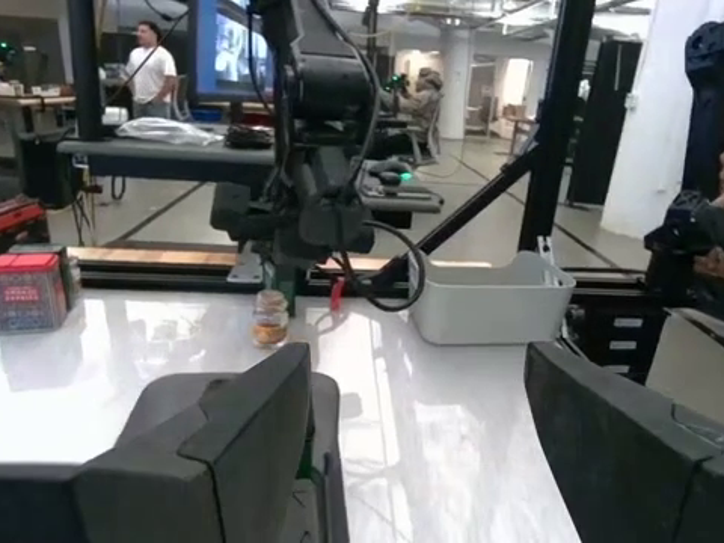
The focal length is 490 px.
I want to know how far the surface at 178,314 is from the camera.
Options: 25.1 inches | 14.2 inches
25.1 inches
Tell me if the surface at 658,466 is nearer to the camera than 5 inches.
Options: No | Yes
Yes
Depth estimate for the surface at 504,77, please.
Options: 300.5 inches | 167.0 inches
167.0 inches
